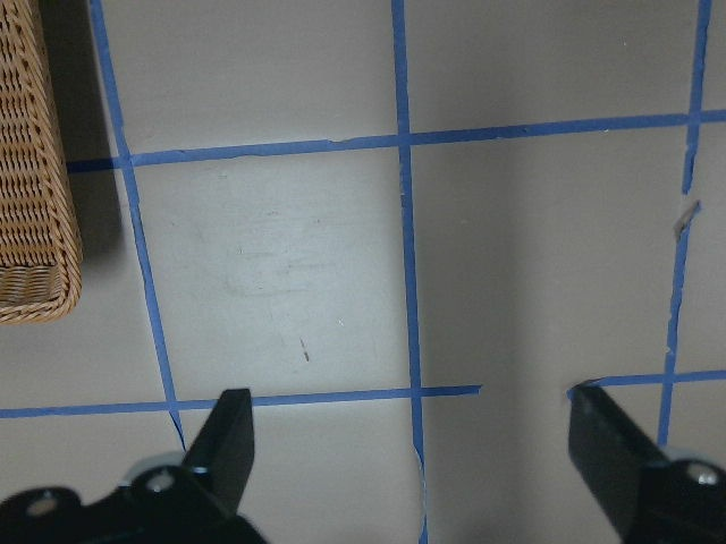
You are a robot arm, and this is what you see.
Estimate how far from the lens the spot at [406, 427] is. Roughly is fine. About 51 cm
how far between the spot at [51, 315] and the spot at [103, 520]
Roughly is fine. About 38 cm
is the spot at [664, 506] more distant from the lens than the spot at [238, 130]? Nope
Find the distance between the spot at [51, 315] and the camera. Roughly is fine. About 42 cm
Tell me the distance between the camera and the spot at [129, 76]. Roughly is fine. About 43 cm
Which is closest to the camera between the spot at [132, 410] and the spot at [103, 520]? The spot at [103, 520]
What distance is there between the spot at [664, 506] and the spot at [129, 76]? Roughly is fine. About 46 cm
